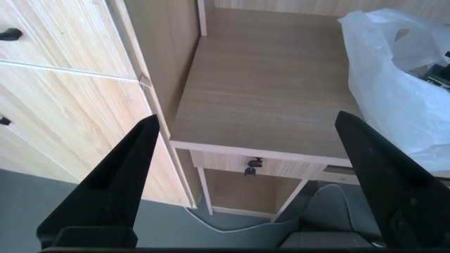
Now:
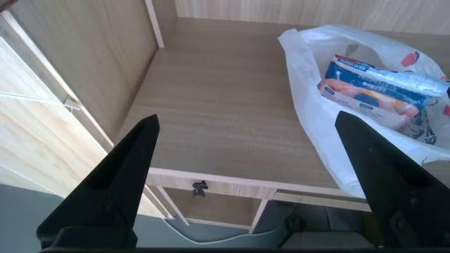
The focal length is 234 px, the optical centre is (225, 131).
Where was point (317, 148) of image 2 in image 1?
[378, 124]
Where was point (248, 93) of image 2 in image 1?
[294, 78]
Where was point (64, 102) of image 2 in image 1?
[139, 79]
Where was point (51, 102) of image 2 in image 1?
[127, 79]
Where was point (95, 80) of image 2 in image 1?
[161, 61]
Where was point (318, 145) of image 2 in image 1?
[381, 120]
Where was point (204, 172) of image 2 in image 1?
[265, 149]
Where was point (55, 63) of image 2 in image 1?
[139, 40]
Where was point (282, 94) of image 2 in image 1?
[326, 79]
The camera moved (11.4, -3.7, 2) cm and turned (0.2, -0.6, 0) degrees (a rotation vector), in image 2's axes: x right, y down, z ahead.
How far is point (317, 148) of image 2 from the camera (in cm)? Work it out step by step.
Match in image 1: (378, 124)
Lens distortion: small
Without the rotation = (378, 124) rotated by (-0.2, 0.6, 0) degrees = (382, 125)
Parallax in x = 382 - 317 = 65 px
Pixels from centre = 382 - 225 = 157 px
Depth = (focal length * move right - pixels from centre * move ahead) / parallax = (234 * 11.4 - 157 * 2) / 65 = (2667.6 - 314) / 65 = 2353.6 / 65 = 36.2 cm
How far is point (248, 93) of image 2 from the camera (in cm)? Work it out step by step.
Match in image 1: (294, 78)
Lens distortion: small
Without the rotation = (294, 78) rotated by (-0.2, 0.6, 0) degrees = (297, 79)
Parallax in x = 297 - 248 = 49 px
Pixels from centre = 297 - 225 = 72 px
Depth = (focal length * move right - pixels from centre * move ahead) / parallax = (234 * 11.4 - 72 * 2) / 49 = (2667.6 - 144) / 49 = 2523.6 / 49 = 51.5 cm
